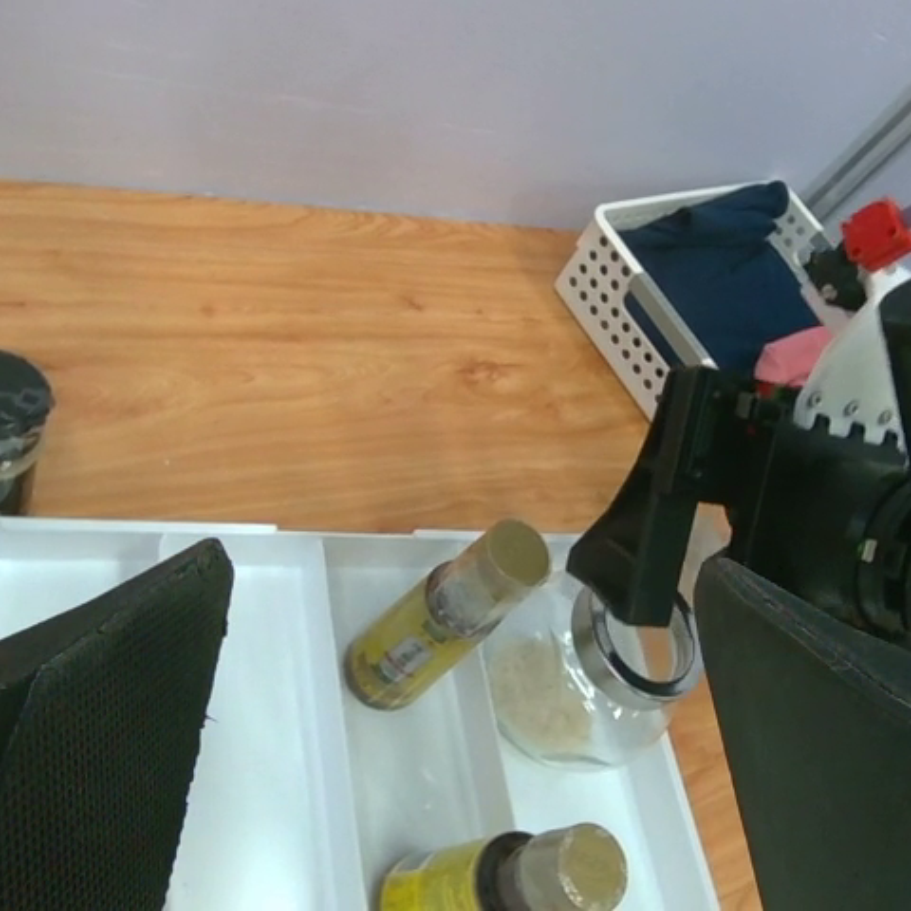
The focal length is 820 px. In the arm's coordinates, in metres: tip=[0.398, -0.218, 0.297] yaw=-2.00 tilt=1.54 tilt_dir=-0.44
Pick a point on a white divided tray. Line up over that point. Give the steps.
White divided tray: at (340, 786)
Going straight down, the gripper lands at: (193, 862)
Error right in the image ≈ 0.057 m
Error up in the image ≈ 0.036 m
Image right, in the arm's axes = (cos(yaw), sin(yaw)) = (cos(-2.00), sin(-2.00)) = (-0.416, -0.909)
Image up, in the arm's axes = (-sin(yaw), cos(yaw)) = (0.909, -0.416)
Move = error right × image right + error up × image up = 0.057 × (-0.416, -0.909) + 0.036 × (0.909, -0.416) = (0.009, -0.067) m
Target = tip + move = (0.398, -0.218) + (0.009, -0.067) = (0.407, -0.285) m
Distance to move = √(0.009² + (-0.067)²) = 0.068 m
Lined up before the move (within 0.02 m)? 0.068 ≥ 0.02, so no
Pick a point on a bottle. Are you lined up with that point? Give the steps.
Bottle: at (441, 617)
Going straight down, the gripper lands at: (193, 862)
Error right in the image ≈ 0.065 m
Error up in the image ≈ 0.083 m
Image right, in the arm's axes = (cos(yaw), sin(yaw)) = (cos(-2.00), sin(-2.00)) = (-0.416, -0.909)
Image up, in the arm's axes = (-sin(yaw), cos(yaw)) = (0.909, -0.416)
Move = error right × image right + error up × image up = 0.065 × (-0.416, -0.909) + 0.083 × (0.909, -0.416) = (0.048, -0.094) m
Target = tip + move = (0.398, -0.218) + (0.048, -0.094) = (0.446, -0.312) m
Distance to move = √(0.048² + (-0.094)²) = 0.106 m
Lined up (within 0.02 m)? 0.106 ≥ 0.02, so no
